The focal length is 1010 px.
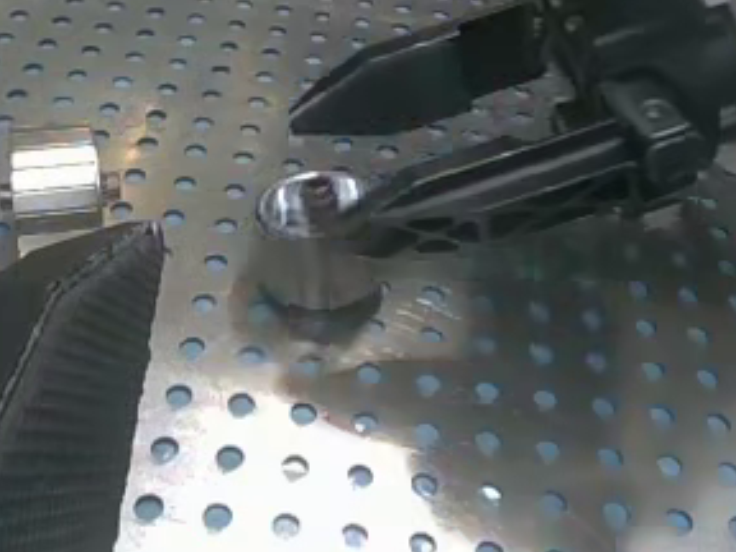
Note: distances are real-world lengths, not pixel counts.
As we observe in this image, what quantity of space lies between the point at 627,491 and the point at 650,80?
0.094m

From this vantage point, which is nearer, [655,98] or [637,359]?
[655,98]

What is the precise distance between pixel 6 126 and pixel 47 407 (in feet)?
0.794

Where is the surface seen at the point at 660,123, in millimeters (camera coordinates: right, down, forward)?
(65, -34, 219)

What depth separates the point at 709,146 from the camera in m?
0.226

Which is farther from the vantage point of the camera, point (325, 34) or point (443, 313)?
point (325, 34)

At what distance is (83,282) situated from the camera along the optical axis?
0.085m

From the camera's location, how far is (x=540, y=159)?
0.229 metres

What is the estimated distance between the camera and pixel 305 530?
0.218m

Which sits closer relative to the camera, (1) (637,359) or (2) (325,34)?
(1) (637,359)

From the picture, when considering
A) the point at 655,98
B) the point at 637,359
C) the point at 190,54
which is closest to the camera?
the point at 655,98

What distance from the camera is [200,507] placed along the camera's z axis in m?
0.219

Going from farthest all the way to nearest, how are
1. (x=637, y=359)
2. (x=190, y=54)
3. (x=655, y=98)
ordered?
(x=190, y=54)
(x=637, y=359)
(x=655, y=98)

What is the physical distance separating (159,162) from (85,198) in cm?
4.8

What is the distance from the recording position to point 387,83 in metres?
0.271

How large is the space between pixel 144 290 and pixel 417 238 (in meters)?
0.149

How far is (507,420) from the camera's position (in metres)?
0.244

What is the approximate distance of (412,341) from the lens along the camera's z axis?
258 millimetres

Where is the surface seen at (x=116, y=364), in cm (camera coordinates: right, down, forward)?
(-2.3, 0.8, 9.1)

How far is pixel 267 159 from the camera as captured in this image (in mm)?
299

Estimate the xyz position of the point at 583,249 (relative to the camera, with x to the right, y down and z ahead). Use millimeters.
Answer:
(62, -8, 287)

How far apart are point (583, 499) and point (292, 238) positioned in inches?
3.65

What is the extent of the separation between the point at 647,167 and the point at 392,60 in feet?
0.261
